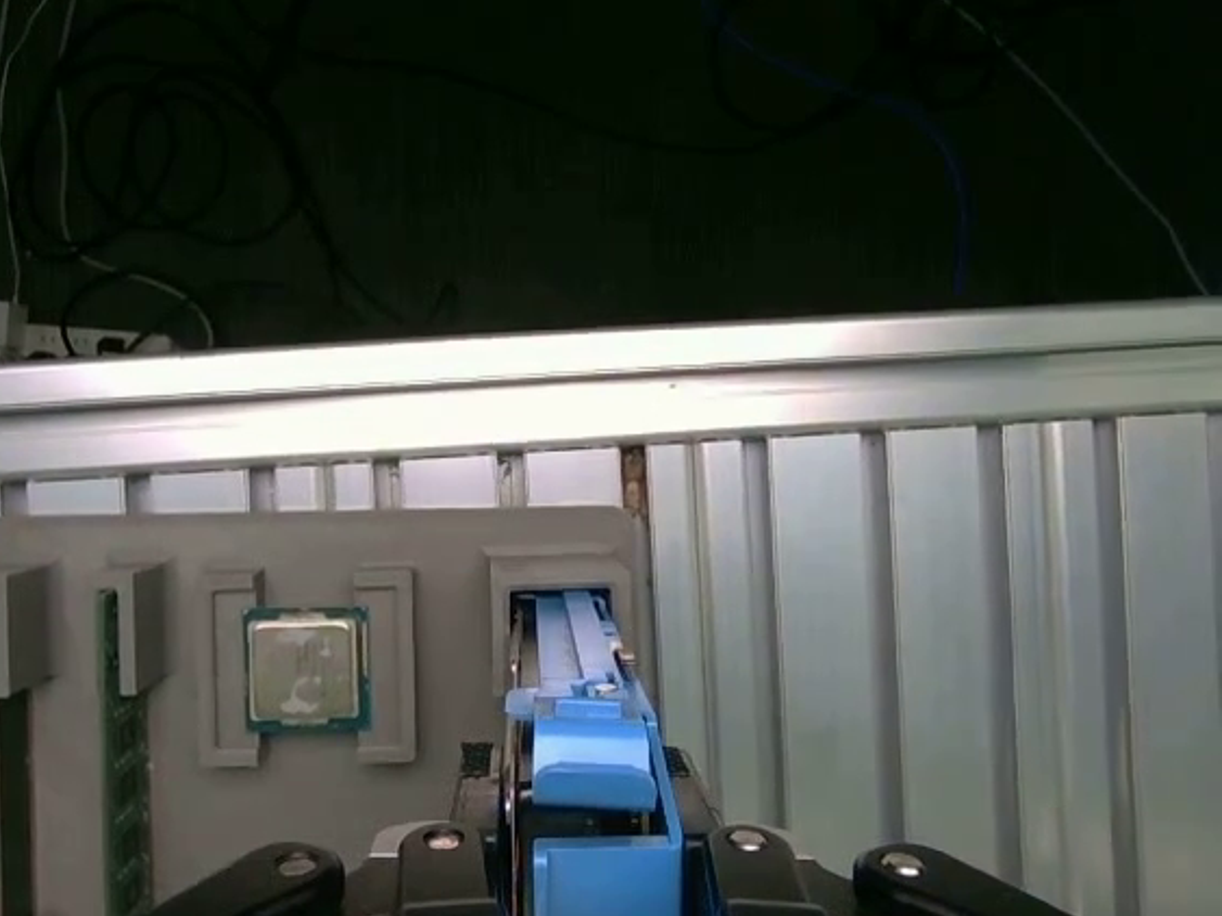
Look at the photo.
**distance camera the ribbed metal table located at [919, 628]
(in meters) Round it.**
Around 0.29 m

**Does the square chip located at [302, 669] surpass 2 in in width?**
No

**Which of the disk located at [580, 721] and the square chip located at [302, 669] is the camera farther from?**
The square chip

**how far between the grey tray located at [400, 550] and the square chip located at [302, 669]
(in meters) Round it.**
Around 0.05 m

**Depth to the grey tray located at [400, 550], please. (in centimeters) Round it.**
Around 27 cm

